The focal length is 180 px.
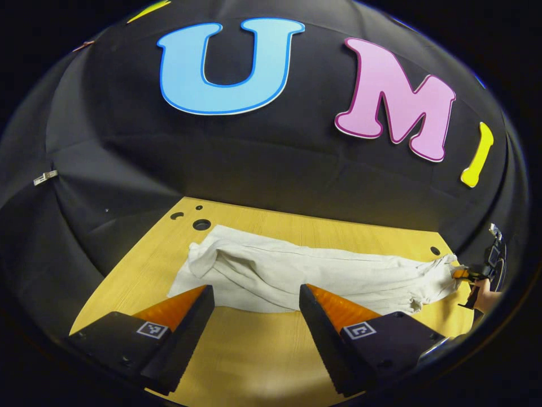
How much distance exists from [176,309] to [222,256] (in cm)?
26.9

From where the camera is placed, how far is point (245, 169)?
47.0 cm

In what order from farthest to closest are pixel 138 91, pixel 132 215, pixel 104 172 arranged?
pixel 132 215 > pixel 104 172 > pixel 138 91

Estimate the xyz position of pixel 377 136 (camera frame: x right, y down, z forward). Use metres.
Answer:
(0.248, -0.175, 0.338)

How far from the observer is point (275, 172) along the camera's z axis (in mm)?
464

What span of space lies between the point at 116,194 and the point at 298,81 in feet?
2.341

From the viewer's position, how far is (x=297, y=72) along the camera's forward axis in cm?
26.8

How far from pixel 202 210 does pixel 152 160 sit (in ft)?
0.840

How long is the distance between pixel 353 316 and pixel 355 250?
17.48 inches

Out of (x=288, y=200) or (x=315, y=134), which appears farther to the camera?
(x=288, y=200)

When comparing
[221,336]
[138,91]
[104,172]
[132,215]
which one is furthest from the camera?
[132,215]

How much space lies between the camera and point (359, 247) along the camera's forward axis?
0.485 metres

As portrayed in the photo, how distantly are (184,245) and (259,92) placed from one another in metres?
0.449

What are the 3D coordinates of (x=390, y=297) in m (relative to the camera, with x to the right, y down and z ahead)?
(0.296, 0.252, 0.307)

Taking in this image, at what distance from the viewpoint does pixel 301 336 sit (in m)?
0.240

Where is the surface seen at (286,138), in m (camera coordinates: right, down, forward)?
(0.037, -0.167, 0.383)

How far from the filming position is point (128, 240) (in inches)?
20.65

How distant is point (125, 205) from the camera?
53.5cm

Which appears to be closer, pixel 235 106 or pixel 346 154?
pixel 235 106

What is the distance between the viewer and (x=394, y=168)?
0.394 m

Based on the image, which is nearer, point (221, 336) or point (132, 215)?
point (221, 336)

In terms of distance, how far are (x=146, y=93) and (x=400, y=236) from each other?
95.6cm

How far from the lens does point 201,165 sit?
1.543ft
